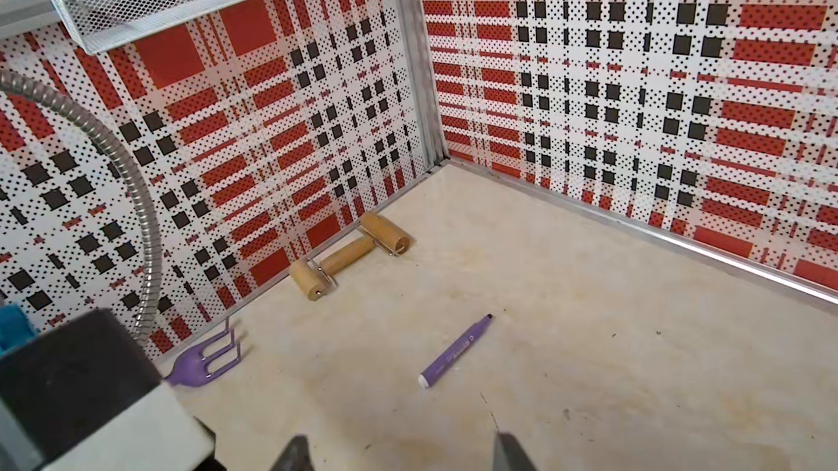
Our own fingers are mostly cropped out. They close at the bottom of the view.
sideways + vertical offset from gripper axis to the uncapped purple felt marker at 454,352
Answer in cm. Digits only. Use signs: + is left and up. [-5.7, -27.5]
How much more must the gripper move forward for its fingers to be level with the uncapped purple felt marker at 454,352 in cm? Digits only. 33.6
